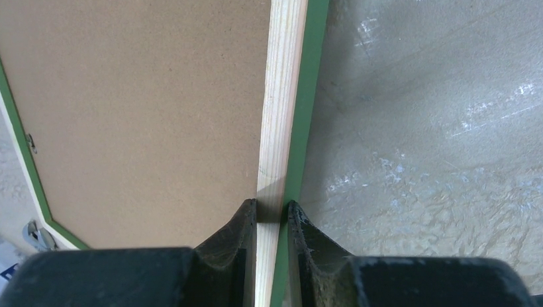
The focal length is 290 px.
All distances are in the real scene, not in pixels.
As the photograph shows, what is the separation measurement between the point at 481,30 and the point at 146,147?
22.9 centimetres

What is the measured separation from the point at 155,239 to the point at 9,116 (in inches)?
8.76

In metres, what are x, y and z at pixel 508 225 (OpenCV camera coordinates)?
(0.149, 0.045, 0.175)

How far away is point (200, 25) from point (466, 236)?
21.6cm

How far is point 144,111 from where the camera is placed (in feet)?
0.703

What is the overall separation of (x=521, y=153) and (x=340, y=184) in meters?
0.107

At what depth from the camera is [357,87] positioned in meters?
0.178

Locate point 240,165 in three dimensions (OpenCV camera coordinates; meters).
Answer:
(-0.020, 0.007, 0.182)

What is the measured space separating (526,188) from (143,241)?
11.86 inches

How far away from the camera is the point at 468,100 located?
15.8 cm

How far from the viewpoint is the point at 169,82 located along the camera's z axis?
19.2 centimetres

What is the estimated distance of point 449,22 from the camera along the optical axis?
148mm

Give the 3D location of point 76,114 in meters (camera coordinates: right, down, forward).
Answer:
(-0.178, -0.036, 0.264)

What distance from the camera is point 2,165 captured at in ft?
1.259

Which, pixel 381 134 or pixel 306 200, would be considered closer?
pixel 381 134

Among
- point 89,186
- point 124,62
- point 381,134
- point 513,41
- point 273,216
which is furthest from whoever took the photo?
point 89,186

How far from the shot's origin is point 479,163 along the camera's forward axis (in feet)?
0.551

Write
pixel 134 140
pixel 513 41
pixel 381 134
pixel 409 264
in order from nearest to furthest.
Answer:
1. pixel 409 264
2. pixel 513 41
3. pixel 381 134
4. pixel 134 140

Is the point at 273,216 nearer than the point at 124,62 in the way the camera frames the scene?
Yes

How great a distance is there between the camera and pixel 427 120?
6.69 inches

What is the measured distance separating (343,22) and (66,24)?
21.5 centimetres

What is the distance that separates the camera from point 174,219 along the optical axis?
0.238 meters

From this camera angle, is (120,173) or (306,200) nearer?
(306,200)
